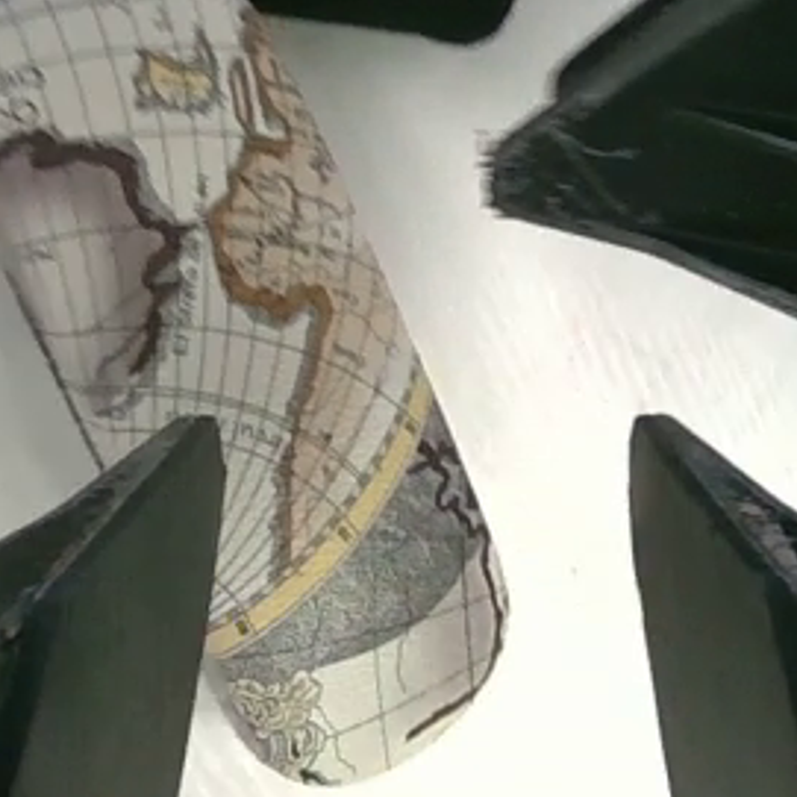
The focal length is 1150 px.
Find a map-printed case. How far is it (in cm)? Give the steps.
Position in the image: (230, 357)
Endpoints: (84, 433), (387, 284)
Span in pixels = sqrt((387 - 84)^2 + (433 - 284)^2) = 338 px
True span ≈ 5.9 cm
Distance from the camera = focal length * true span / span in pixels = 1150 * 5.9 / 338 = 20.1 cm
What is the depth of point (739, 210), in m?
0.161
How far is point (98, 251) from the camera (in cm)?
18.3
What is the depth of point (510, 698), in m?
0.257
